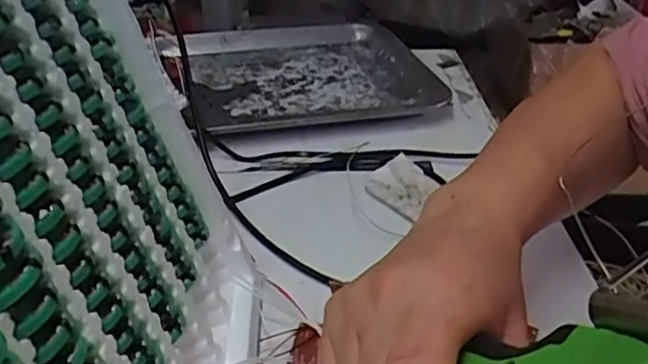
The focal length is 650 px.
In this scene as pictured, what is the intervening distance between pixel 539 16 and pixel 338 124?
1.935 metres

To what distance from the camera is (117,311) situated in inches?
8.98

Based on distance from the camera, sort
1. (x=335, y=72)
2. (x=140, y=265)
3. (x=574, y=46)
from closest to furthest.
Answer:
(x=140, y=265), (x=335, y=72), (x=574, y=46)

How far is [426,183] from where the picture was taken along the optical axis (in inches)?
18.90

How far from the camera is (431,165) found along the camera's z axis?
518mm

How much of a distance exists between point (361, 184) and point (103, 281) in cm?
27.9

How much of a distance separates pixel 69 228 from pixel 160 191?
88mm

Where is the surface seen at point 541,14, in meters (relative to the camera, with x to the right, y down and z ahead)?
(0.765, -0.586, 2.272)

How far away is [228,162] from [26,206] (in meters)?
0.334

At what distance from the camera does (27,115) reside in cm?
20.8

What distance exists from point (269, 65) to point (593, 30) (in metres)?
1.751

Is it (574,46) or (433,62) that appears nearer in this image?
(433,62)

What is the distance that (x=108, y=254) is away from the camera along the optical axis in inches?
9.35

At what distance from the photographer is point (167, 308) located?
270mm

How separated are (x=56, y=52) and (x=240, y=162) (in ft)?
0.964

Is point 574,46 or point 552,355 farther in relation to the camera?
point 574,46

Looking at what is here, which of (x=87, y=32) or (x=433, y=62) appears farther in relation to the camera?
(x=433, y=62)

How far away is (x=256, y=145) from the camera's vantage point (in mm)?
544

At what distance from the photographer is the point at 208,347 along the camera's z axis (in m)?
0.305

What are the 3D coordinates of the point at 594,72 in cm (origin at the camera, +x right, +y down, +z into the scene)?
(15.9, -6.4, 38.0)

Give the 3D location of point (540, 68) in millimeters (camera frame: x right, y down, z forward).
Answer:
(660, -345, 1976)

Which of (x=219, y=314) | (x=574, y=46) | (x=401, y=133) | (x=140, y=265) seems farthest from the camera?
(x=574, y=46)

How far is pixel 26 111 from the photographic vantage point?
208 mm
